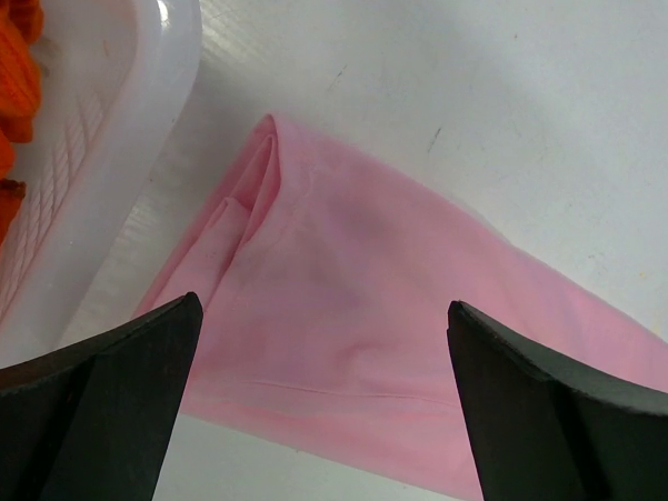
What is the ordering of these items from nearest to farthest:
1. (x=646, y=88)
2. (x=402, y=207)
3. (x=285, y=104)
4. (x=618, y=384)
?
1. (x=618, y=384)
2. (x=285, y=104)
3. (x=402, y=207)
4. (x=646, y=88)

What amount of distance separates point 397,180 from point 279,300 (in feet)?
0.311

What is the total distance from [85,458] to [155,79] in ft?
0.267

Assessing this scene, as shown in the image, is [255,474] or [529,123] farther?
[255,474]

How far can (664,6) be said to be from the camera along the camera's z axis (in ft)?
0.842

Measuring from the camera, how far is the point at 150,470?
113mm

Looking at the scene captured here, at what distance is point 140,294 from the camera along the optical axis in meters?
0.224

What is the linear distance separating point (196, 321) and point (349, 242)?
0.119m

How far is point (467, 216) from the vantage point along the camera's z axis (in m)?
0.266

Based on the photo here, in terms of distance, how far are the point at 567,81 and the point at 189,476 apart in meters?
0.335

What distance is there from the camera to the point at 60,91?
0.176 m

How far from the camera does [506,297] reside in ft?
0.981

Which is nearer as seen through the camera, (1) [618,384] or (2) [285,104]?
(1) [618,384]

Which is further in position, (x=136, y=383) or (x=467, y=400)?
(x=467, y=400)

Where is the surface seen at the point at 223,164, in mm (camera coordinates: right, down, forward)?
(-54, -42, 214)

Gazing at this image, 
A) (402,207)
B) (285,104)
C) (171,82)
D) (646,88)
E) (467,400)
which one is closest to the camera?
(171,82)

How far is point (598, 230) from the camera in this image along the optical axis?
0.993ft

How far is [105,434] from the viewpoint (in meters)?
0.092

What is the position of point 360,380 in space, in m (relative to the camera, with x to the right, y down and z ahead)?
(0.018, 0.086, 0.287)

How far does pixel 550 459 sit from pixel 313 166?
178 mm

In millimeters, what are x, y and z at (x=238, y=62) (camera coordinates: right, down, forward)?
(-44, -86, 200)

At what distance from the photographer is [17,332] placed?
115 mm

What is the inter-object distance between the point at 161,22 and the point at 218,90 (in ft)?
0.356
